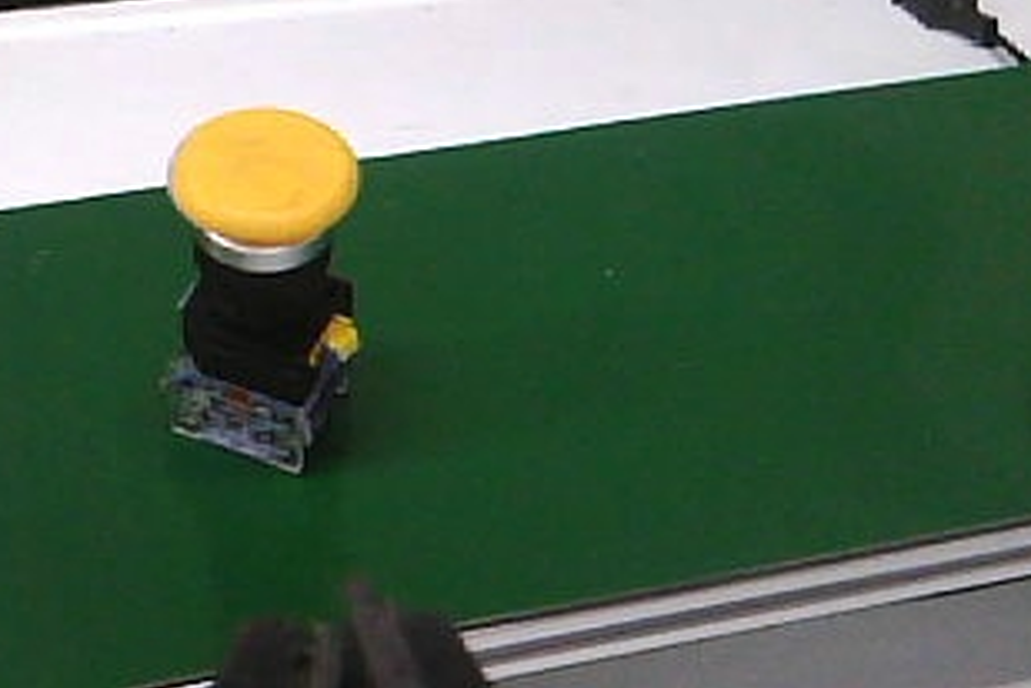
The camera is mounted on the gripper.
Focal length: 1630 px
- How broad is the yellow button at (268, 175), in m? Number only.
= 0.04
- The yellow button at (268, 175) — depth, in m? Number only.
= 0.31
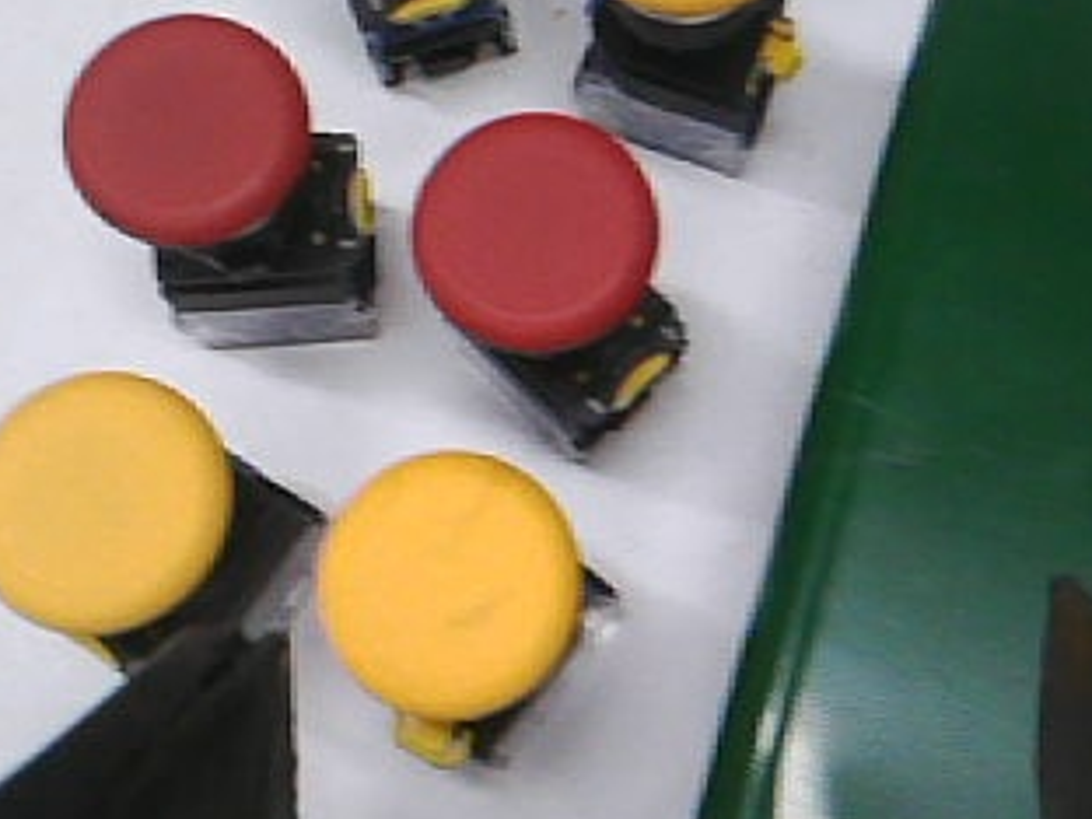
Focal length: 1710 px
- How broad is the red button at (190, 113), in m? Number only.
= 0.04
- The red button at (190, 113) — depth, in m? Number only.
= 0.27
